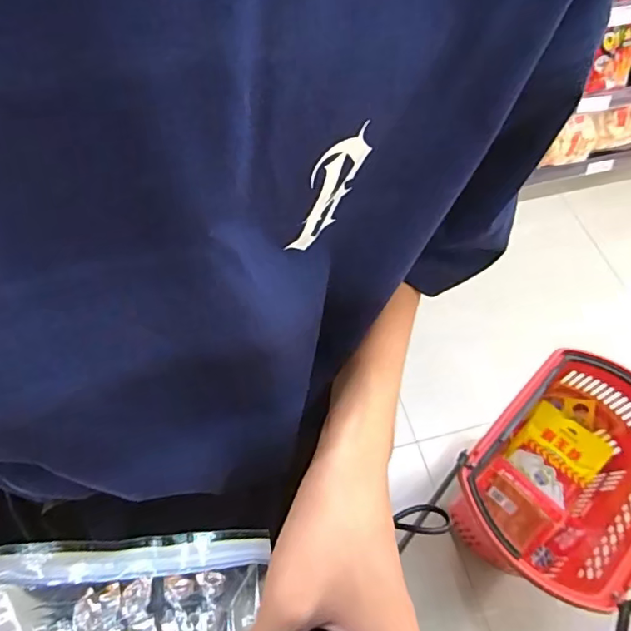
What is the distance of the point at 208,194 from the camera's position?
166 mm

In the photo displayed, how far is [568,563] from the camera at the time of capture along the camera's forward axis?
1.18m

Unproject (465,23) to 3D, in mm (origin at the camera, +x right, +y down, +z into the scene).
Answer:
(54, -107, 188)

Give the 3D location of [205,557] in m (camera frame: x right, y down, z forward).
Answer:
(-0.064, 0.134, 0.301)

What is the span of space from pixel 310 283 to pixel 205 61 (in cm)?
13.9

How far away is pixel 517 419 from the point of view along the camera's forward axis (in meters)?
1.13

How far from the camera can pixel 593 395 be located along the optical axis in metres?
1.28

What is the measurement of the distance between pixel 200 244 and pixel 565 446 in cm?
131.0

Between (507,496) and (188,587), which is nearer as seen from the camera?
(188,587)

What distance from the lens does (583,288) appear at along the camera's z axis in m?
1.72

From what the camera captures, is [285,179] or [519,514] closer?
[285,179]

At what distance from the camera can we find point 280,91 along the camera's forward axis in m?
0.16

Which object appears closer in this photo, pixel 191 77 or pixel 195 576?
pixel 191 77

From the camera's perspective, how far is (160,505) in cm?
35.5

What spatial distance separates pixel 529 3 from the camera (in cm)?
18.6

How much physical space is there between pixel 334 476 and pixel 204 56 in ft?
0.65

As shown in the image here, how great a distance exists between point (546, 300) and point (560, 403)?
41.1 centimetres

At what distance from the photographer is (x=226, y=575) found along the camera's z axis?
29.6 cm

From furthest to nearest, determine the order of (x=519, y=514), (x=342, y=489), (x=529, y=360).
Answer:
(x=529, y=360), (x=519, y=514), (x=342, y=489)

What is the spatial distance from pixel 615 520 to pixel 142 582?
111.3 cm

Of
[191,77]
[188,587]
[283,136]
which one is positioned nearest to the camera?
[191,77]

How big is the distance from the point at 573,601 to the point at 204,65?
3.676 feet

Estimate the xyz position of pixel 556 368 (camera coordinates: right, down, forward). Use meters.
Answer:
(0.507, 0.106, 1.181)
